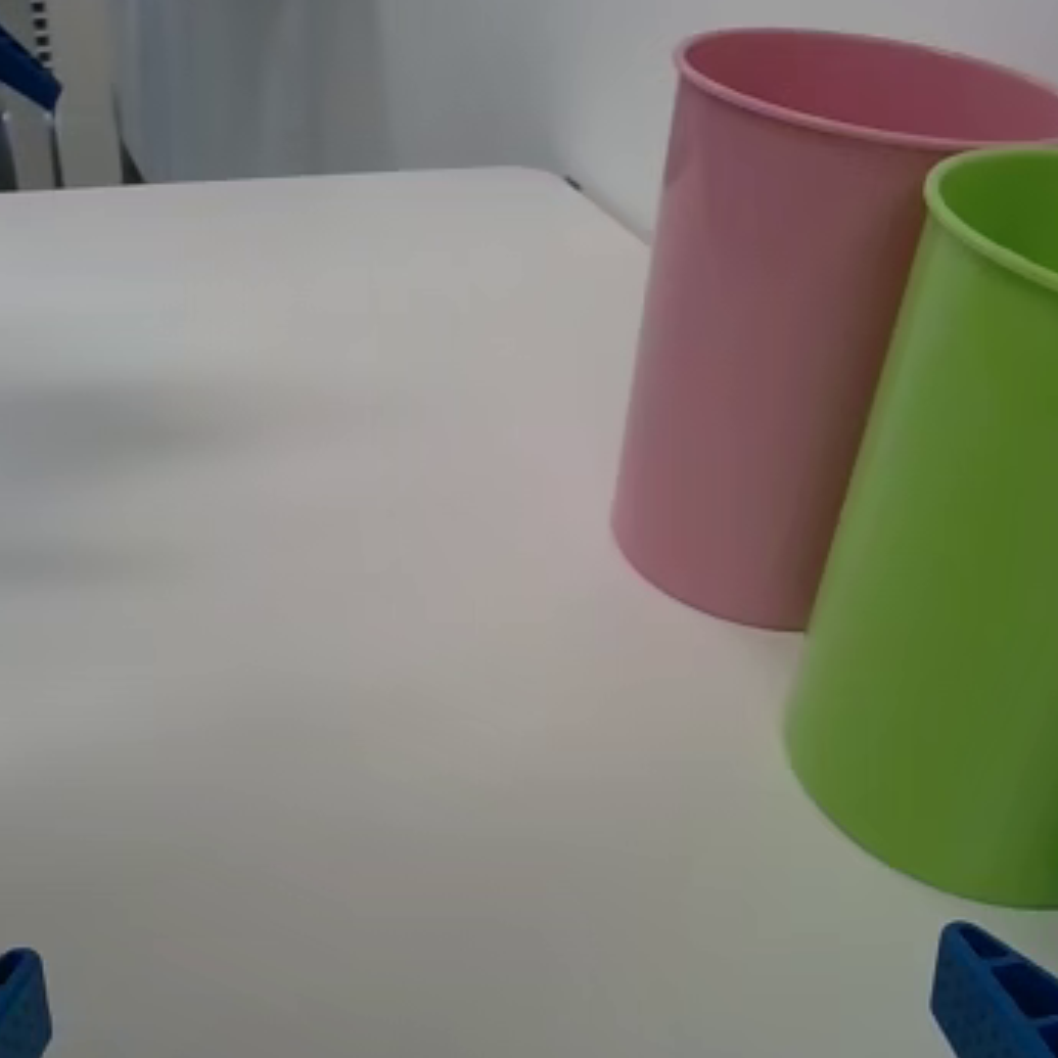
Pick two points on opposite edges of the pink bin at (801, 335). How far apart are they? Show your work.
Physical size ≈ 25.8 cm
Opposite edges: (621, 551), (909, 45)
Size in pixels = sqrt((909 - 621)^2 + (551 - 45)^2) = 582 px
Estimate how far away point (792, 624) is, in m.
0.549
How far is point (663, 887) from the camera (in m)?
0.426
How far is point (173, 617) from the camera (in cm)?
51.9
